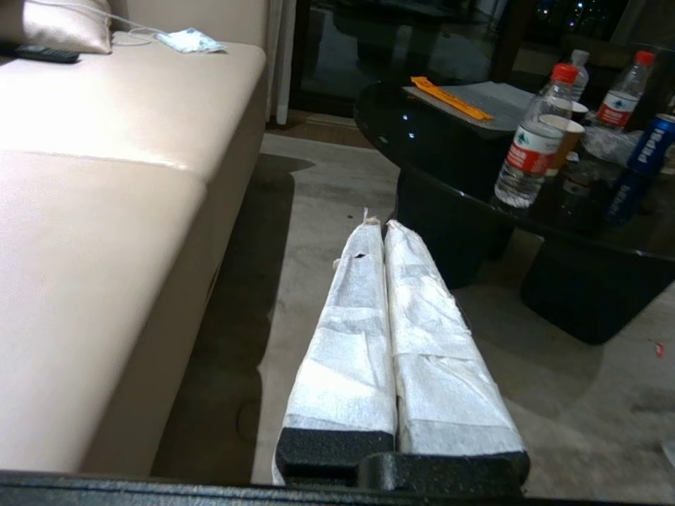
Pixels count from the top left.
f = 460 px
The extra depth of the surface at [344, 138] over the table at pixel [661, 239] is 51 in.
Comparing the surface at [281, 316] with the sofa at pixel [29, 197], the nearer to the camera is the sofa at pixel [29, 197].
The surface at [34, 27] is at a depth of 38 in.
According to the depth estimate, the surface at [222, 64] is 43 in from the camera.
